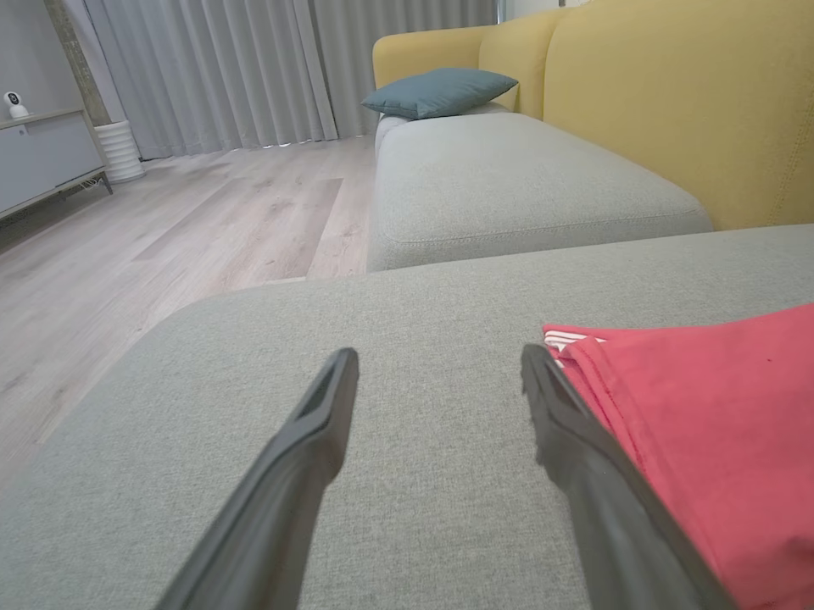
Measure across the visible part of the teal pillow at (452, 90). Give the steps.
Real size ≈ 65.7 cm
Edge pixels: (362, 102), (517, 83)
Size in pixels = √((517 - 362)² + (102 - 83)²) = 156 px
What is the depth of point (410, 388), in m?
0.289
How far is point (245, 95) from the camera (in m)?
3.258
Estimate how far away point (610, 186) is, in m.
0.700
